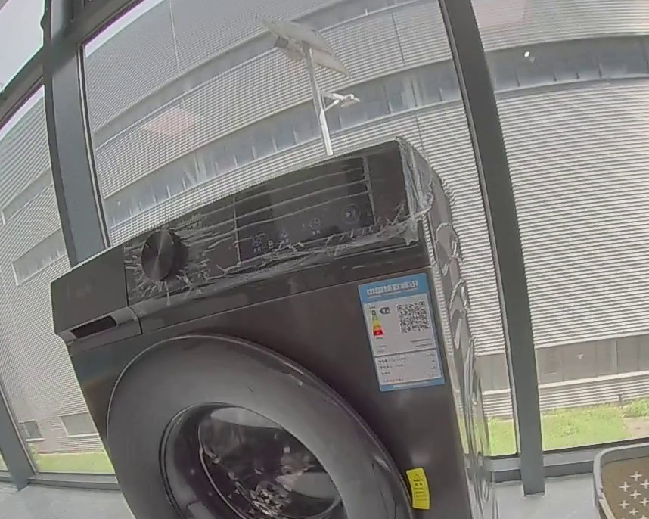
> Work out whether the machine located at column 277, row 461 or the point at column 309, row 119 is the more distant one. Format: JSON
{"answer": "point at column 309, row 119"}
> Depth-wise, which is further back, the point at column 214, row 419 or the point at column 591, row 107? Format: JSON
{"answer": "point at column 591, row 107"}
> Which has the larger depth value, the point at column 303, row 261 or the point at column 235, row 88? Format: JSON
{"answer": "point at column 235, row 88"}
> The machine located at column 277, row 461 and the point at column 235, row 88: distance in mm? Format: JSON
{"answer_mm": 1236}
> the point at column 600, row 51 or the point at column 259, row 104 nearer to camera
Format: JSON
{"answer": "point at column 600, row 51"}
